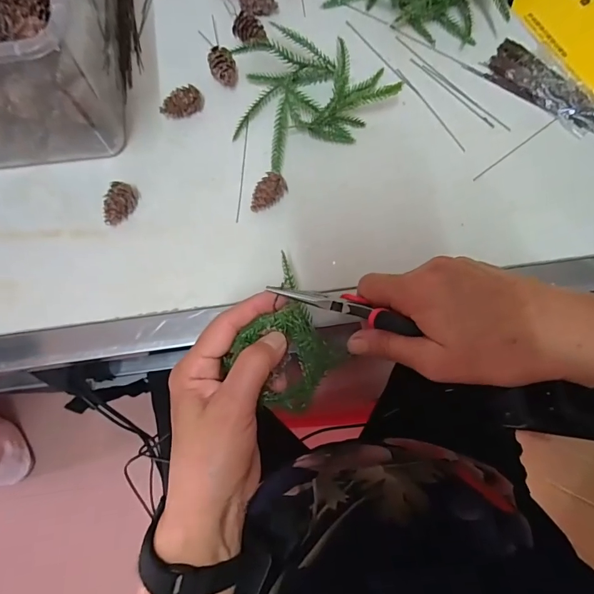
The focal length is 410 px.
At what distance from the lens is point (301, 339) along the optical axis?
0.879 ft

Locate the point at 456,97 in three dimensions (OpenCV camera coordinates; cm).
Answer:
(14.6, -18.3, 38.0)

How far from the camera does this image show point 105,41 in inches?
14.82

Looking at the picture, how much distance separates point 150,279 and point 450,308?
0.242m

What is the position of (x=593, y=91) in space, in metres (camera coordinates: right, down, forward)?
(0.260, -0.180, 0.364)

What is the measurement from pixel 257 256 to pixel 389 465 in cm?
20.5

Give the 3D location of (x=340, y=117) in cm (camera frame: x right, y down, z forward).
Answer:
(3.9, -16.0, 37.0)

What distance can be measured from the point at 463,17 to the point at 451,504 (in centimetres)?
42.3

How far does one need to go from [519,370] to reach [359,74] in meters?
0.306

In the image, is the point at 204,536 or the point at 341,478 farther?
the point at 341,478

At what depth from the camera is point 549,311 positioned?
212 mm

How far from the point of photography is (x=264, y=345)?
249mm

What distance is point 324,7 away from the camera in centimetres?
39.3

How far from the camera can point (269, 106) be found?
368 millimetres

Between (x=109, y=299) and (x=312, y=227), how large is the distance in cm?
18.1

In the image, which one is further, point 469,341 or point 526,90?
point 526,90

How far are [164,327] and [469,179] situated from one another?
0.953 feet

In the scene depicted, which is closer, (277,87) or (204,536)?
(204,536)

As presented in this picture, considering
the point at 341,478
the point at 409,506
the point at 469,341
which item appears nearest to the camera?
the point at 469,341

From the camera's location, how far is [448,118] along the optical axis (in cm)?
37.5

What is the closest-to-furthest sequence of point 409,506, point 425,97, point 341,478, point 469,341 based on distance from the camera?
point 469,341
point 409,506
point 341,478
point 425,97

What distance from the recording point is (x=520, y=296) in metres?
0.221

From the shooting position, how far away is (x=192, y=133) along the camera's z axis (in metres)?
0.372
